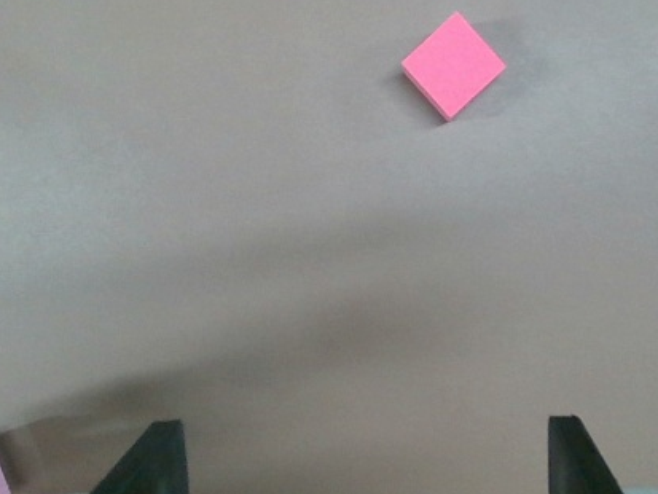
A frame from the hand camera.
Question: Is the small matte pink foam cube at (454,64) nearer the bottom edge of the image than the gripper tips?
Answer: No.

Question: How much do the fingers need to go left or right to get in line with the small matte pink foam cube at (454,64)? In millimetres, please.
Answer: Estimate: 49mm right.

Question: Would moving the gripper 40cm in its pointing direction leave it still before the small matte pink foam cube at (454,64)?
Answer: No.

